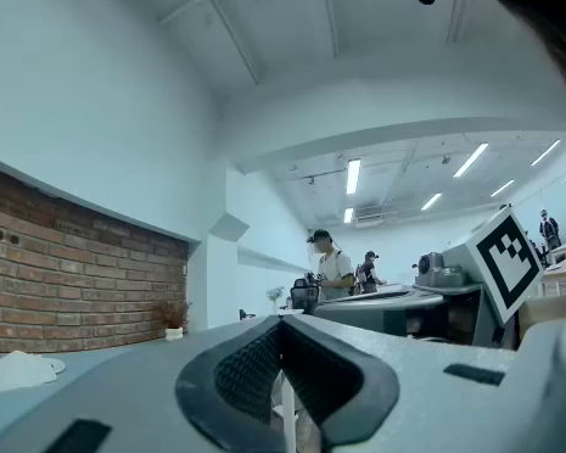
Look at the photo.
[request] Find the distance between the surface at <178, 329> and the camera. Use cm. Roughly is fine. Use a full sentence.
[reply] The surface at <178, 329> lies at roughly 91 cm from the camera.
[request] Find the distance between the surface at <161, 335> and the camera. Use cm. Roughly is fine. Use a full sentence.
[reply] The surface at <161, 335> lies at roughly 92 cm from the camera.
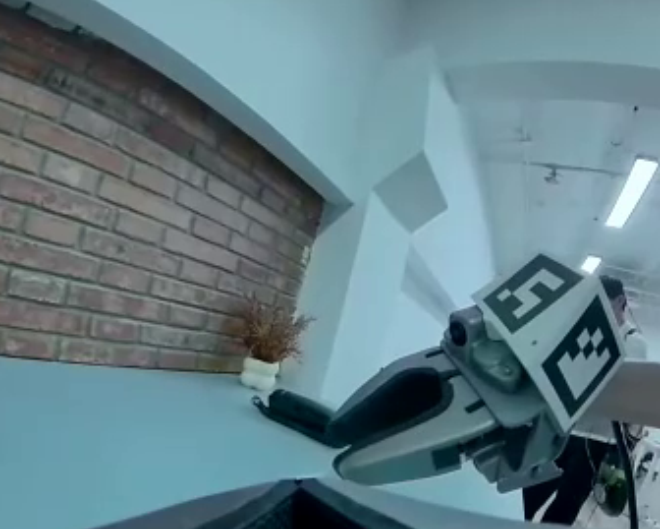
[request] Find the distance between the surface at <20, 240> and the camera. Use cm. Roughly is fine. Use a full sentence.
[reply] The surface at <20, 240> lies at roughly 40 cm from the camera.
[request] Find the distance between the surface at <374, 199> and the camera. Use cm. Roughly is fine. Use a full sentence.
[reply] The surface at <374, 199> lies at roughly 110 cm from the camera.
